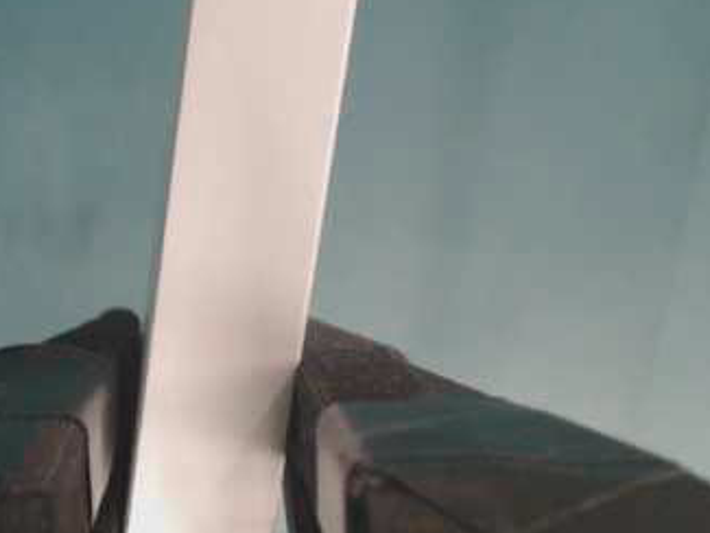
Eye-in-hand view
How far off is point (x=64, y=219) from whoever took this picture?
approx. 0.446m
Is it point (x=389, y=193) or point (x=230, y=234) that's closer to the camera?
point (x=230, y=234)
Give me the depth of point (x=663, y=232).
approx. 0.499m
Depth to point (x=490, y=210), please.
approx. 0.491m
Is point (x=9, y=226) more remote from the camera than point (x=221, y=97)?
yes
